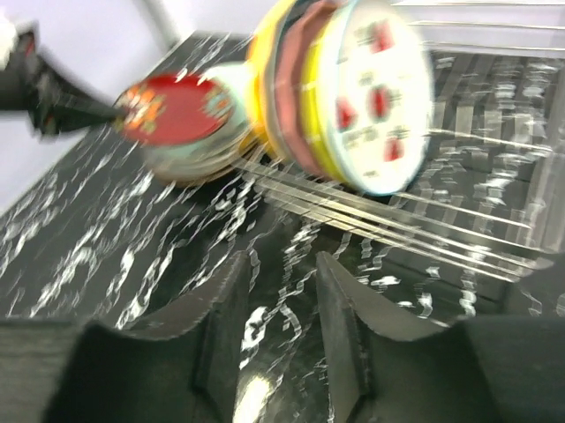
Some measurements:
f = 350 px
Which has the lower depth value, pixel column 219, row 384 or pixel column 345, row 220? Pixel column 219, row 384
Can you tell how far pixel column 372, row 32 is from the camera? About 0.349 metres
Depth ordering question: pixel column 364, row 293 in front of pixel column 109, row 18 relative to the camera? Yes
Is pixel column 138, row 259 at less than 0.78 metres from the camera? Yes
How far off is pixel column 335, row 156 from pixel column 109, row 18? About 0.700 metres
